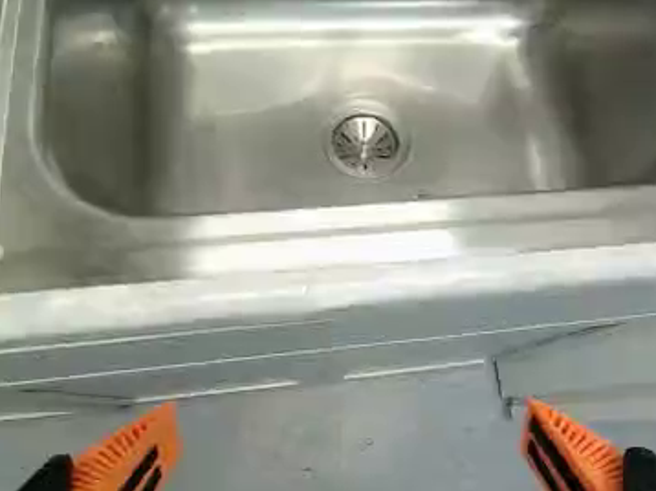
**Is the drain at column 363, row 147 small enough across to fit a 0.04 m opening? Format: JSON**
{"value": false}

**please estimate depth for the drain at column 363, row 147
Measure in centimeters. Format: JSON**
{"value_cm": 53.5}

